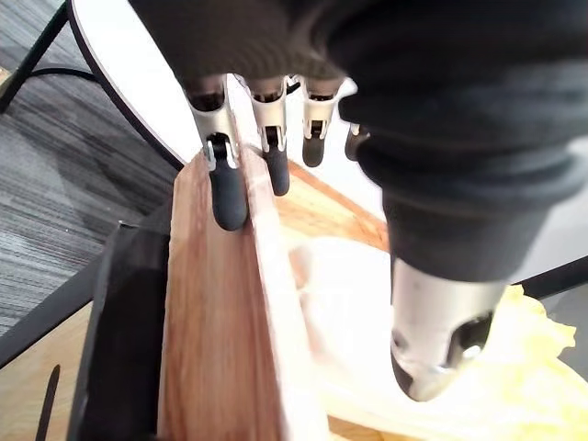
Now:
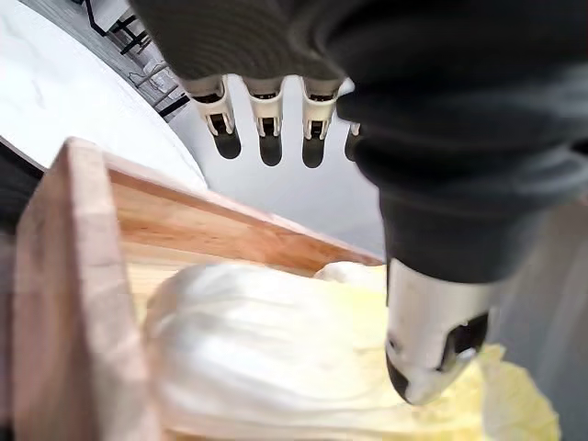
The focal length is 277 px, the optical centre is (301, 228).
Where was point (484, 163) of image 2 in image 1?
on the gripper
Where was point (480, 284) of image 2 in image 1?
on the gripper
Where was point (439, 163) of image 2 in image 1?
on the gripper
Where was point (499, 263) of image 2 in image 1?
on the gripper
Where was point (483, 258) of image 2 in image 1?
on the gripper
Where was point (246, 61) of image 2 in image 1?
on the gripper
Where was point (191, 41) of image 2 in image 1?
on the gripper
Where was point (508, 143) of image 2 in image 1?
on the gripper
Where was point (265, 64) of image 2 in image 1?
on the gripper
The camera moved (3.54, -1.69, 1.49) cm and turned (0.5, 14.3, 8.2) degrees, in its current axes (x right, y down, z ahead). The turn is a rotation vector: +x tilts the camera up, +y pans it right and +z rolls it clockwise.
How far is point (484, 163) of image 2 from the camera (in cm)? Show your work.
Match in image 1: it moves with the camera, so can't triangulate
Depth ≈ 5.1 cm
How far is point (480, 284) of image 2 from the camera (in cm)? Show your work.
Match in image 1: it moves with the camera, so can't triangulate
Depth ≈ 6.5 cm
